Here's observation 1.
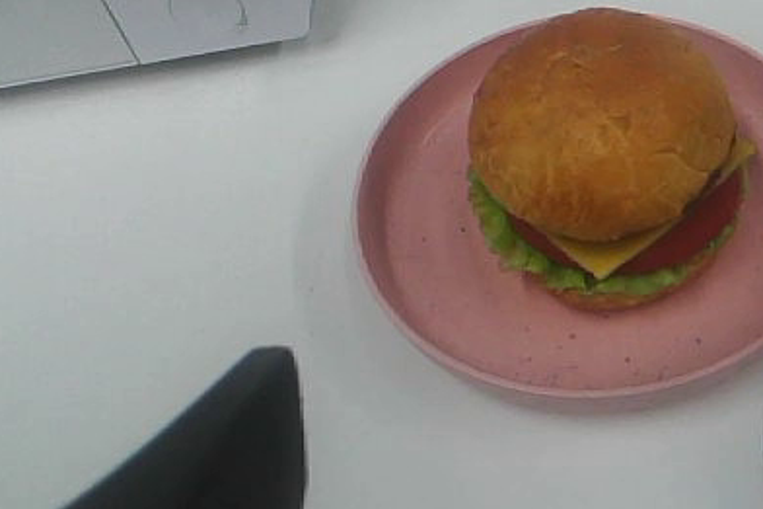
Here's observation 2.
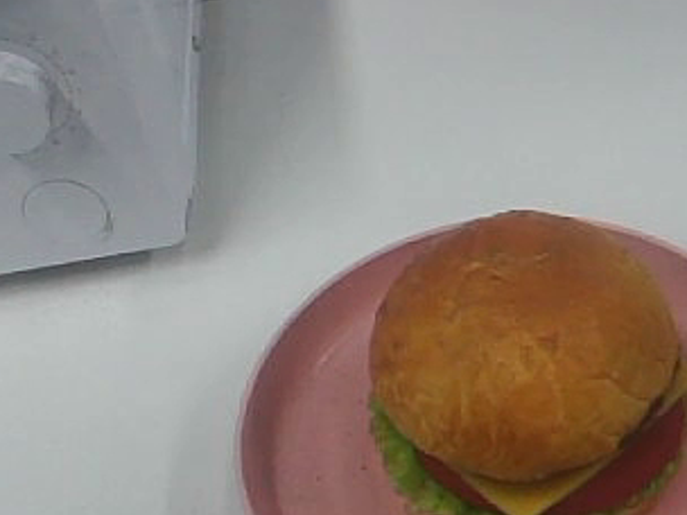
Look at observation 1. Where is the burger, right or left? right
